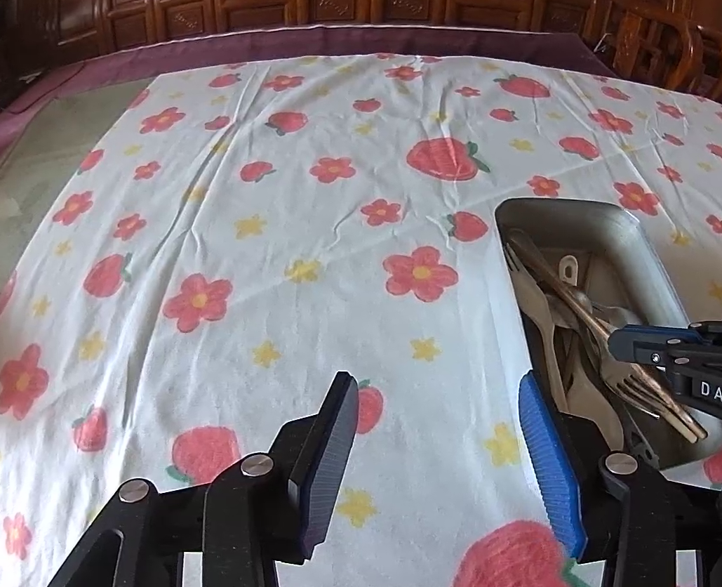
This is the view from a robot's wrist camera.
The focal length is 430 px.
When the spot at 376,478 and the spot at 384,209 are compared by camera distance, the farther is the spot at 384,209.
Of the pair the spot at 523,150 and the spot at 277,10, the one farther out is the spot at 277,10.
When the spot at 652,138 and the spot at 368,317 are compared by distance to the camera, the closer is the spot at 368,317.
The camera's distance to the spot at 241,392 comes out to 27cm.
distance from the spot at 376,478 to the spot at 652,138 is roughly 55cm
